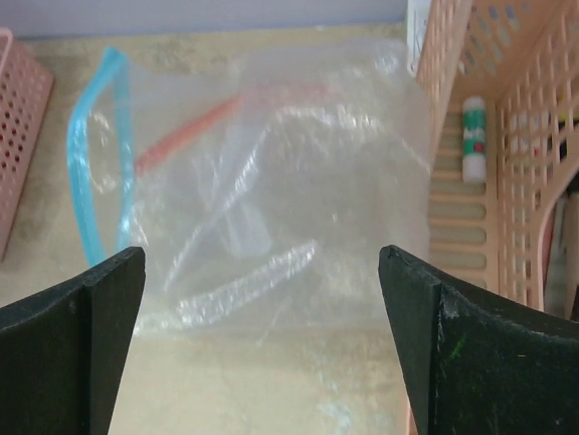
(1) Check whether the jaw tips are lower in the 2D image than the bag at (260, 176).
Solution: yes
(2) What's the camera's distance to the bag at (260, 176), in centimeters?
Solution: 36.4 cm
